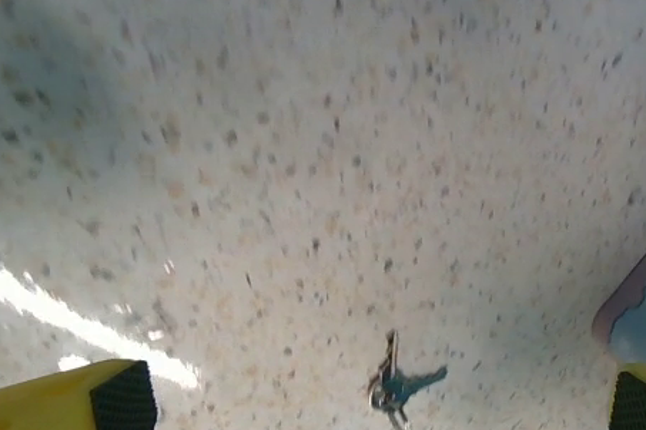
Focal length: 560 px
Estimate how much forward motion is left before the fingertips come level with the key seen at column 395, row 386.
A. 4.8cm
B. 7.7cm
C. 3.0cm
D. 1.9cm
B.
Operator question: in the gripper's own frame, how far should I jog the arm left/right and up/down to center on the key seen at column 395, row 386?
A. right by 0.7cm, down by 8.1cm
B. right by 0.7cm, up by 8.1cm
A.
